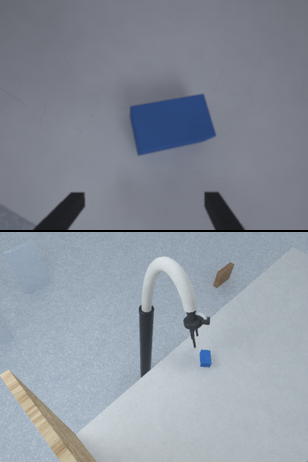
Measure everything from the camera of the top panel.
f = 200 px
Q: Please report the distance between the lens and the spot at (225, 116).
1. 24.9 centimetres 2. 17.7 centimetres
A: 1
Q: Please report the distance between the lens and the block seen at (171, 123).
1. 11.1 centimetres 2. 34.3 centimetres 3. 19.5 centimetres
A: 3
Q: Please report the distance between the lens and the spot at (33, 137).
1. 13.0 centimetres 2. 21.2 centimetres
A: 2
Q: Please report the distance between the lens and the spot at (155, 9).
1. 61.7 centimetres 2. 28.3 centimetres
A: 2
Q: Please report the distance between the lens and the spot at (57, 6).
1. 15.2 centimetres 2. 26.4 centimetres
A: 2
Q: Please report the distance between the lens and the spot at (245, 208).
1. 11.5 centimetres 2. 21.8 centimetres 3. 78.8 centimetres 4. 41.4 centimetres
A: 2
